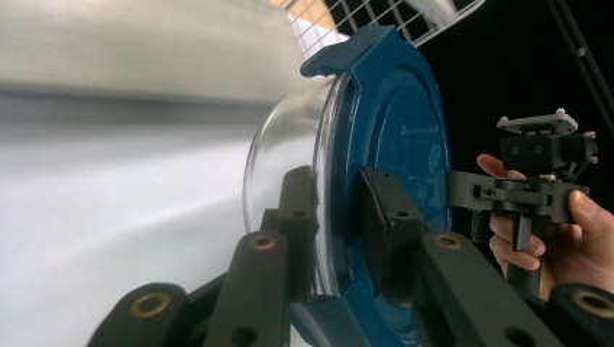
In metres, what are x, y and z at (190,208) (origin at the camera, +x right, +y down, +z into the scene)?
(-0.095, 0.029, 0.256)

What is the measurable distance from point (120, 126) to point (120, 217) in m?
0.071

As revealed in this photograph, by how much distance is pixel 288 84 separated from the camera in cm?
39.3

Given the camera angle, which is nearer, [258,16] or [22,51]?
[22,51]

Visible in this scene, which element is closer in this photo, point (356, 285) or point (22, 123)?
point (356, 285)

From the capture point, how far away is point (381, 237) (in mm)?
79

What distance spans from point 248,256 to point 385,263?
35 mm

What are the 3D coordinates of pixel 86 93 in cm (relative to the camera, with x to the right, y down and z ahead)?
(-15.9, -5.8, 22.4)

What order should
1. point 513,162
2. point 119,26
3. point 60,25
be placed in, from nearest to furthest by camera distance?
1. point 60,25
2. point 119,26
3. point 513,162

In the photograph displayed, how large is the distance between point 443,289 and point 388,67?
0.117 metres

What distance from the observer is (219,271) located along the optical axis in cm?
25.7

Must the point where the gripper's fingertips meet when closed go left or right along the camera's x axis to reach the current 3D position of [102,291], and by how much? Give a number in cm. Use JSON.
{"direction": "left", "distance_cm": 13.8}

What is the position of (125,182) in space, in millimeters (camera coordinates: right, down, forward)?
(-132, 7, 227)

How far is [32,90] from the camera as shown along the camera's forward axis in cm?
20.2

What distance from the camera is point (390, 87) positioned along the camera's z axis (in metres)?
0.157

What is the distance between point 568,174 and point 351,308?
0.842 feet

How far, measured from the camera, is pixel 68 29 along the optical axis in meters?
0.222

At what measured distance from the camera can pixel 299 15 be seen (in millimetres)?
472

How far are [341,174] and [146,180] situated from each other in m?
0.193

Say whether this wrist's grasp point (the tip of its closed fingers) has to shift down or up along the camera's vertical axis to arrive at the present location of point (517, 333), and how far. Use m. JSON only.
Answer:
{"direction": "down", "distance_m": 0.017}

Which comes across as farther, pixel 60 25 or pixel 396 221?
pixel 60 25

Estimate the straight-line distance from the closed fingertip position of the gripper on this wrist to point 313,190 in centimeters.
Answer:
1.9

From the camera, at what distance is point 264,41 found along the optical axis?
38.5 centimetres

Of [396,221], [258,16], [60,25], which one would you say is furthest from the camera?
[258,16]

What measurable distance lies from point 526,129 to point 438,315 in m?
0.279

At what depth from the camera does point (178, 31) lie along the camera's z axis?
29.4 cm

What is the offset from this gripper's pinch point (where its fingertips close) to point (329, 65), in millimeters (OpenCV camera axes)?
(-1, -49, 8)
